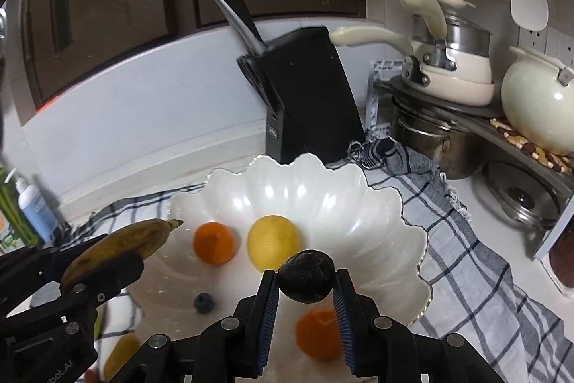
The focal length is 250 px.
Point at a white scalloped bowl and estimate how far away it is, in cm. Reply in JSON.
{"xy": [342, 217], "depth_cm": 29.0}
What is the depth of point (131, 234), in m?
0.124
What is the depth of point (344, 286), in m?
0.104
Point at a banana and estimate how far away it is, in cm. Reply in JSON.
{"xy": [143, 237], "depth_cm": 13.0}
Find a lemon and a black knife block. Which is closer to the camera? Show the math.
Lemon: at (273, 239), depth ~ 23.1 cm
Black knife block: at (300, 79), depth ~ 30.1 cm
Depths: 23.1 < 30.1
Closer: lemon
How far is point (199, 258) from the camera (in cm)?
25.7
